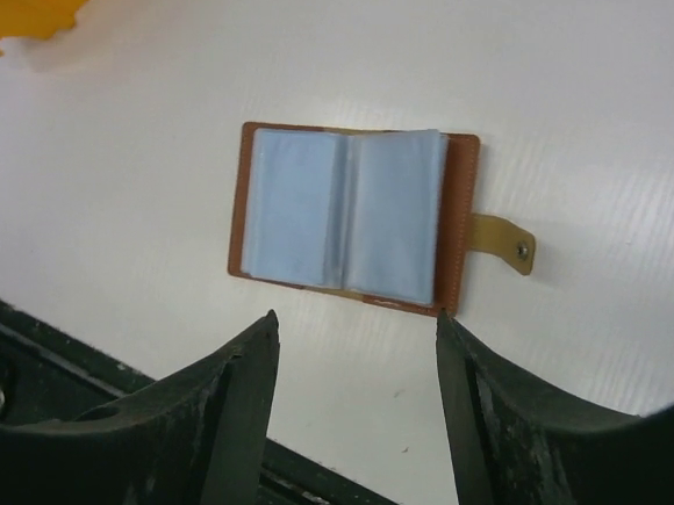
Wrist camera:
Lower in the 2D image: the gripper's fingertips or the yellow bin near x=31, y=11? the gripper's fingertips
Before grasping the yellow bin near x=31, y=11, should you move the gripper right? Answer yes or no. no
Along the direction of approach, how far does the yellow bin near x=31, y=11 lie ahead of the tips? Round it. 27 cm
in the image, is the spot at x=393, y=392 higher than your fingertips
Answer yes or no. no
